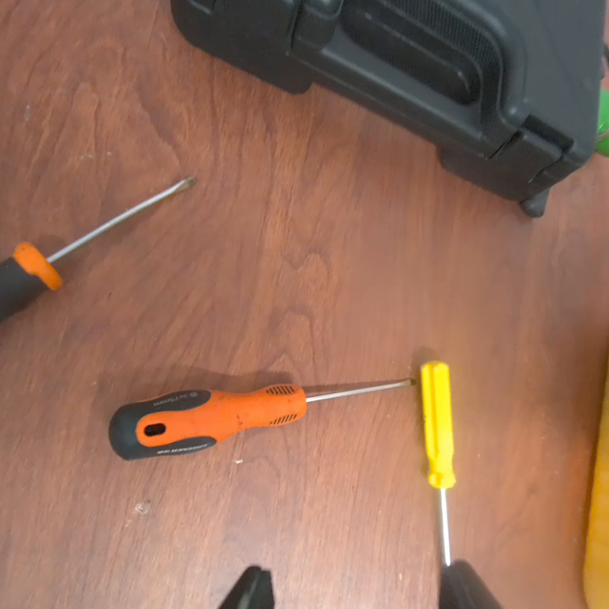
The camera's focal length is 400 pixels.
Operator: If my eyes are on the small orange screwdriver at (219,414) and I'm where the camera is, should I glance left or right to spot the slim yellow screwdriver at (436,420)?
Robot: Right.
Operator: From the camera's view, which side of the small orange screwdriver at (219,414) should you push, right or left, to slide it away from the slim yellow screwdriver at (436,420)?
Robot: Right.
